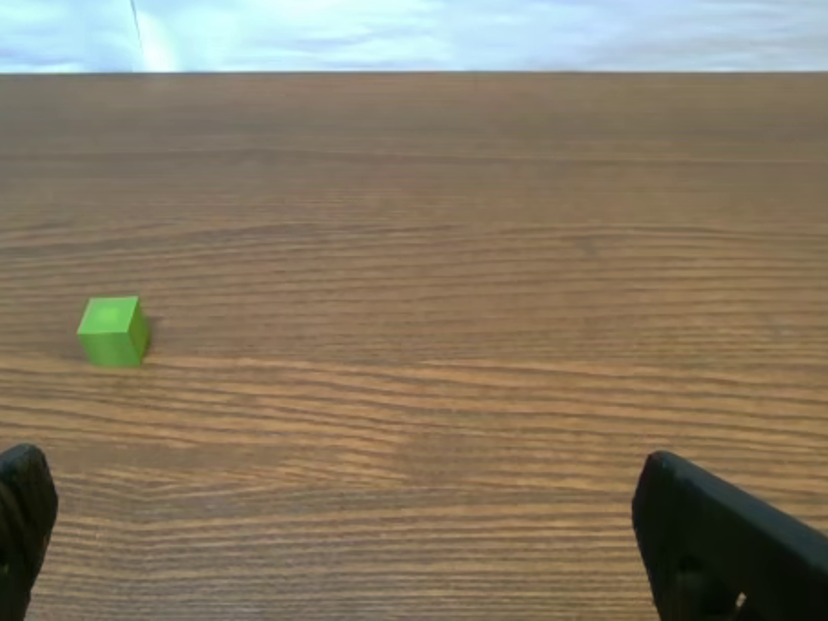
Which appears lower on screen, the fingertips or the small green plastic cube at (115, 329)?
In the image, the fingertips appear lower than the small green plastic cube at (115, 329).
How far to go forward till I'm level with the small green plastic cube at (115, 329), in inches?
I'd say 7.5 inches.
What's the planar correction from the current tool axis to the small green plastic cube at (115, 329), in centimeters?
You'd move 12.1 centimeters left and 8.6 centimeters down.
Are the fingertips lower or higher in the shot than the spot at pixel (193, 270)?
The fingertips are lower in the shot.
